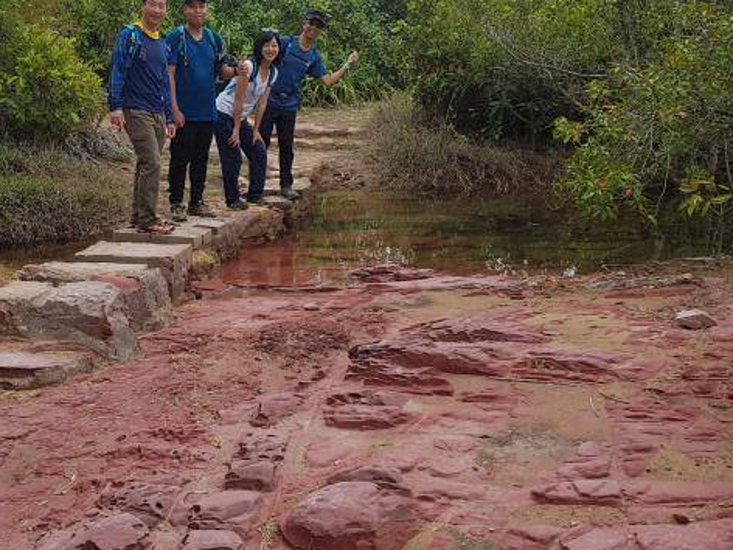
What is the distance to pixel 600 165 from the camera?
6968mm

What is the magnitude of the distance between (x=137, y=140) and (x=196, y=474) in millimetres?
3968

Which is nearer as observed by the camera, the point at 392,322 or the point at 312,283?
the point at 392,322

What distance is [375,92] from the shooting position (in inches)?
677

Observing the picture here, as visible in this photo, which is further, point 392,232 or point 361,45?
point 361,45

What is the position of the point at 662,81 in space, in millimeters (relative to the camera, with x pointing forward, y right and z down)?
(6614, 1994, -1314)

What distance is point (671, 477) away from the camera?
324 cm

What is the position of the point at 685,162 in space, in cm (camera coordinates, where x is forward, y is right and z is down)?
(859, 278, -99)

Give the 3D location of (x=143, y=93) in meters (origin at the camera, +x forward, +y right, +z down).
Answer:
(6.78, -1.64, -1.33)

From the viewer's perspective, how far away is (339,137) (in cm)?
1419

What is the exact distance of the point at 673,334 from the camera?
4820mm

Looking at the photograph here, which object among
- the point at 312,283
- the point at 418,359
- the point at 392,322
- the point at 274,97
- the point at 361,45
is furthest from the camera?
the point at 361,45

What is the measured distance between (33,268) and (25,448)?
87.6 inches

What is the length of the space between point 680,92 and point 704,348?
250 centimetres

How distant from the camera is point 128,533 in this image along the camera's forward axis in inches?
115

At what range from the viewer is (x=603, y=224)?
968 cm

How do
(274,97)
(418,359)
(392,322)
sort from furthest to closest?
(274,97), (392,322), (418,359)

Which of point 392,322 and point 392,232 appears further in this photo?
point 392,232

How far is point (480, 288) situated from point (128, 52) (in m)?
2.99

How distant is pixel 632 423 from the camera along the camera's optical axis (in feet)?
12.2

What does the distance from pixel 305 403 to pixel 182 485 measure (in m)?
0.90

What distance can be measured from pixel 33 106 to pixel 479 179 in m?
5.54

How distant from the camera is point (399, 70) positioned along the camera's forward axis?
49.9 feet
